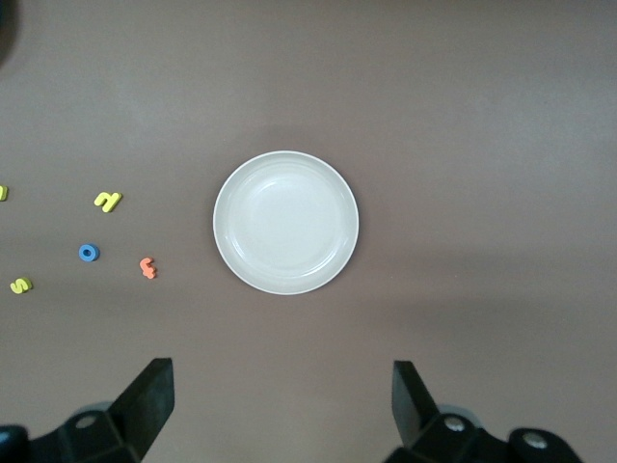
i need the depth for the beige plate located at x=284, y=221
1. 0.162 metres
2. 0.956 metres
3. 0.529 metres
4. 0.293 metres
3. 0.529 metres
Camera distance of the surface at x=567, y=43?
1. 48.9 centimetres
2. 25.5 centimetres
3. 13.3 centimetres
1. 48.9 centimetres
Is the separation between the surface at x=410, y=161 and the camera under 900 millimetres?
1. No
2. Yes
2. Yes
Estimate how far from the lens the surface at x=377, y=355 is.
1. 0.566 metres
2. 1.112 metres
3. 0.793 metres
1. 0.566 metres
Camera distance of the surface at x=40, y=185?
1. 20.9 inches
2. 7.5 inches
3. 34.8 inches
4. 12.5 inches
1. 20.9 inches
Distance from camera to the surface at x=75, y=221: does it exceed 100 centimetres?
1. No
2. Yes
1. No
